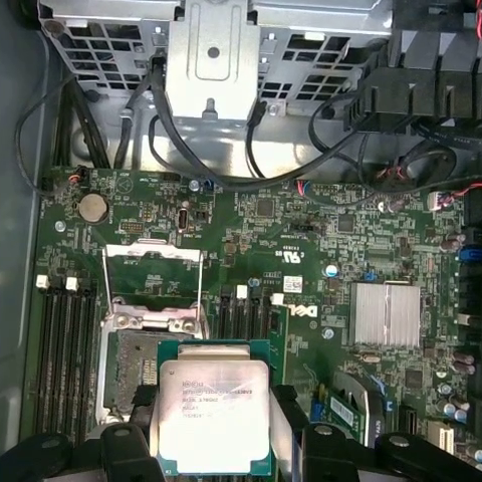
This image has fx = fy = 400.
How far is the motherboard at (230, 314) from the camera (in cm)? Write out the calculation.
Actual span ~ 30.1 cm
Endpoints: (31, 301), (457, 329)
Apparent span = sqrt((457 - 31)**2 + (329 - 301)**2) = 427 px
Depth = focal length * actual span / apparent span = 400 * 30.1 / 427 = 28.2 cm
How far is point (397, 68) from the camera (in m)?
0.21
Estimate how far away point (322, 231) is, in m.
0.28
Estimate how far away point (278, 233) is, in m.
0.28
